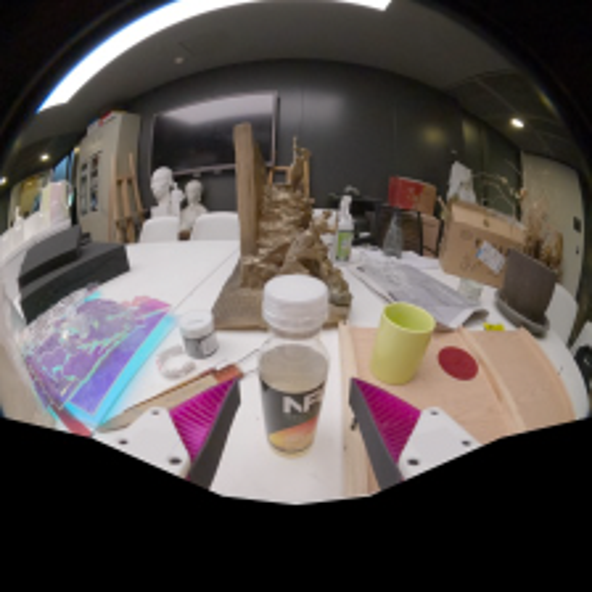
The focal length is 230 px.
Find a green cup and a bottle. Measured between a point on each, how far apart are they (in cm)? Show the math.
Green cup: at (403, 336), depth ≈ 25.9 cm
Bottle: at (292, 363), depth ≈ 13.7 cm
Difference in the image plane ≈ 13.3 cm
Depth difference = 25.9 − 13.7 = 12.2 cm
Total distance = √(difference in the image plane² + depth difference²) = √(13.3² + 12.2²) = 18.0 cm
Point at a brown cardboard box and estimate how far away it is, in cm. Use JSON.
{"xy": [466, 225], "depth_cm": 65.9}
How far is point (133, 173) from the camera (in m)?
1.938
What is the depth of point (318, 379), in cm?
14.6
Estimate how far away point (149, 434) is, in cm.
6.9
